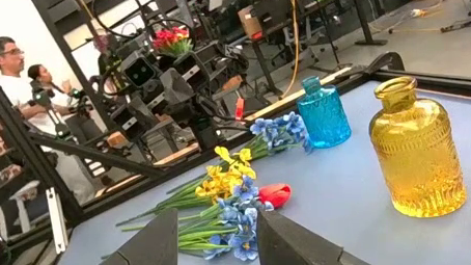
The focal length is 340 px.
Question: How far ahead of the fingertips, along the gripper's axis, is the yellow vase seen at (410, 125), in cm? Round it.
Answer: About 19cm.

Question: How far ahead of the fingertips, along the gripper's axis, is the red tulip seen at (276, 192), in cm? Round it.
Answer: About 31cm.

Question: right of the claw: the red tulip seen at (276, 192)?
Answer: yes

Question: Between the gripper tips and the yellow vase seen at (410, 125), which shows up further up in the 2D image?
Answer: The yellow vase seen at (410, 125) is further up in the 2D image.

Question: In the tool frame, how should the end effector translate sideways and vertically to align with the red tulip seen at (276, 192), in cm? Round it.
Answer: It's 10cm to the right and 13cm down.

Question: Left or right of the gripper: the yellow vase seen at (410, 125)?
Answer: Right, judging by the image.

